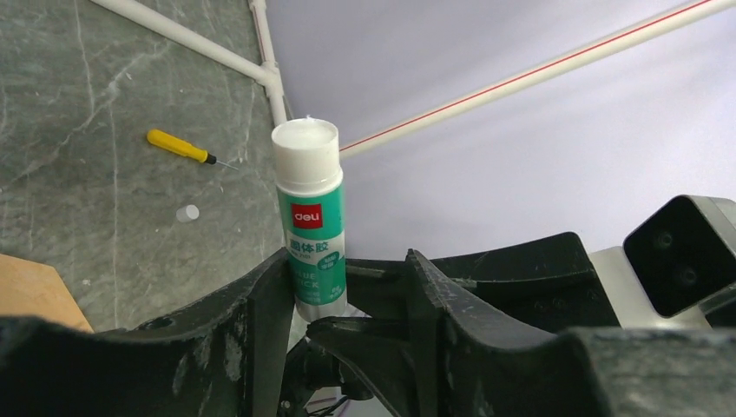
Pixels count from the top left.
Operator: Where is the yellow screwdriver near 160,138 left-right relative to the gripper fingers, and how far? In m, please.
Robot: Maybe 0.264 meters to the left.
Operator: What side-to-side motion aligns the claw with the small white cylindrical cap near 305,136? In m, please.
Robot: Close to 0.010 meters to the left.
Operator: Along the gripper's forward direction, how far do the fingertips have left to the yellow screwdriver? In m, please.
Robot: 0.292 meters in the pointing direction.
